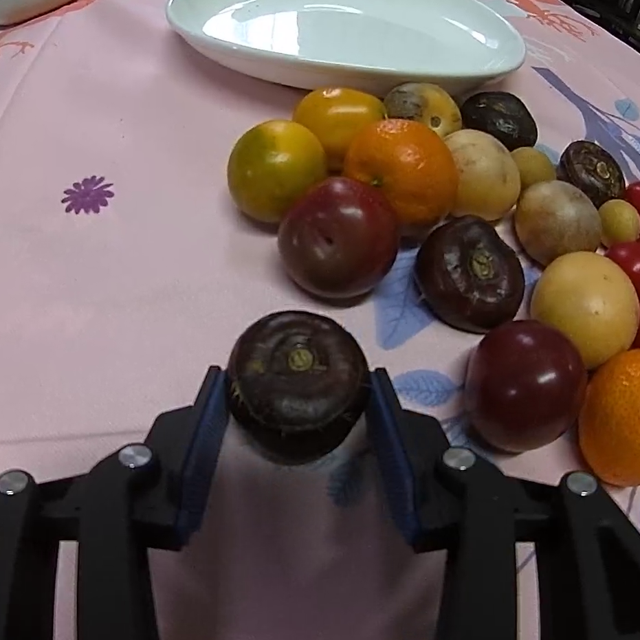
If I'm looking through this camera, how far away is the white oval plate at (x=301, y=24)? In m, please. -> 0.281 m
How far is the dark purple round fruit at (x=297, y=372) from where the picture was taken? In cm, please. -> 10.7 cm
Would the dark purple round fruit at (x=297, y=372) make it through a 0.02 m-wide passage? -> No
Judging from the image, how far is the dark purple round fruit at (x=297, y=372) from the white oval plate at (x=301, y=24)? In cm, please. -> 27.4 cm
